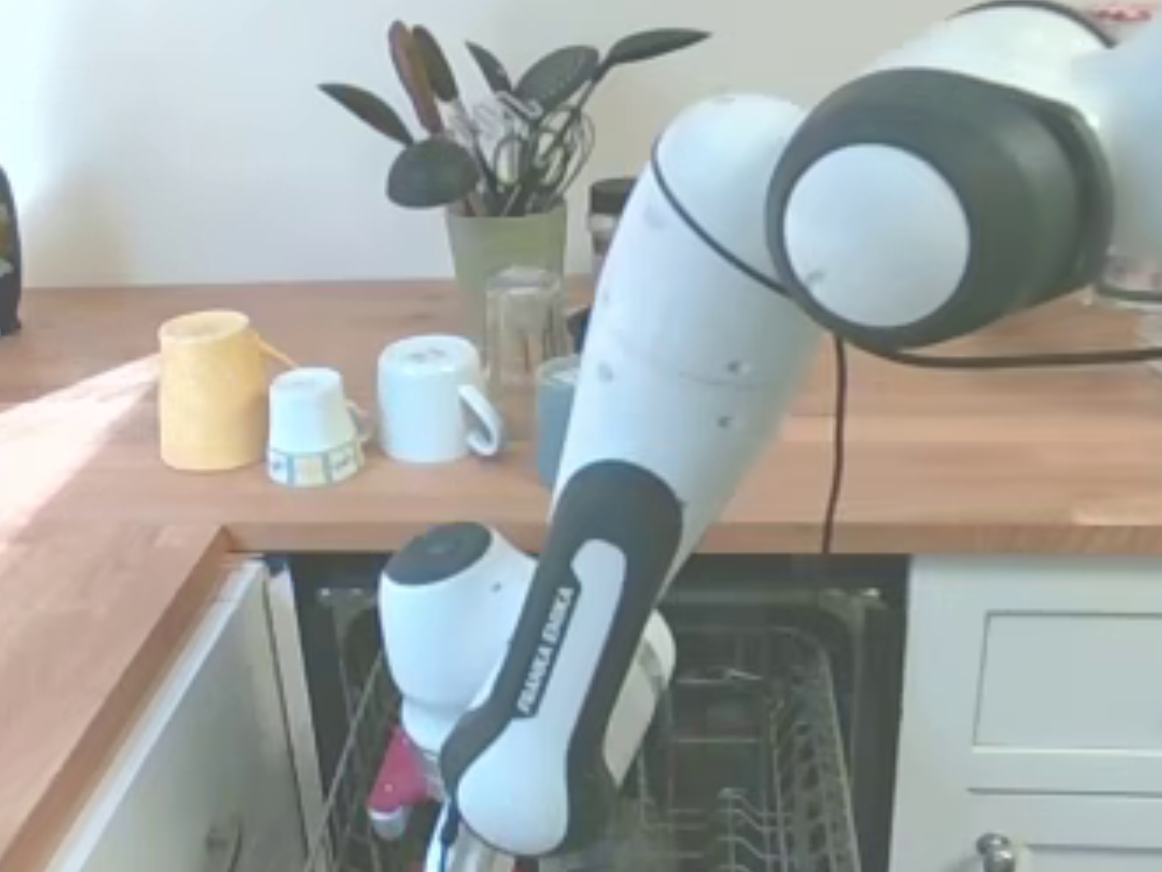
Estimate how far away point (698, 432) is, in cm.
66.6
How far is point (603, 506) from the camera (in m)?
0.67
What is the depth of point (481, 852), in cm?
87.3
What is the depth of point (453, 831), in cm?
86.4
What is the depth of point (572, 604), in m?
0.69
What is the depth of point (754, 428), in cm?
67.7
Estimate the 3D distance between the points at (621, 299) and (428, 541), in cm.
23.4
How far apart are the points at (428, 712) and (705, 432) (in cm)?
29.2
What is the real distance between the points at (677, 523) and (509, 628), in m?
0.20
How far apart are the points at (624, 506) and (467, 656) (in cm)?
20.6
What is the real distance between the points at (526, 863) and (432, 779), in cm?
18.2
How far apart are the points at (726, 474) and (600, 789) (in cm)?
18.6
